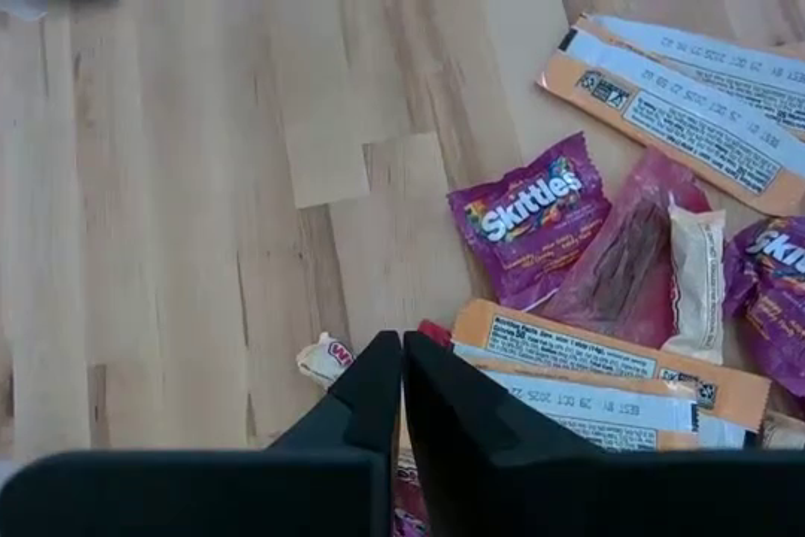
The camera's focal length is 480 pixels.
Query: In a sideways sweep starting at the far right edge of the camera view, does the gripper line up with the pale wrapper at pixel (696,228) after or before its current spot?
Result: Before.
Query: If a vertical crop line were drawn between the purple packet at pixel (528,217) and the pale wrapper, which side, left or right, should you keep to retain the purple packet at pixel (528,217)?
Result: Left.
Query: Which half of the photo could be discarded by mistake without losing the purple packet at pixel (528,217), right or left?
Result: Left.
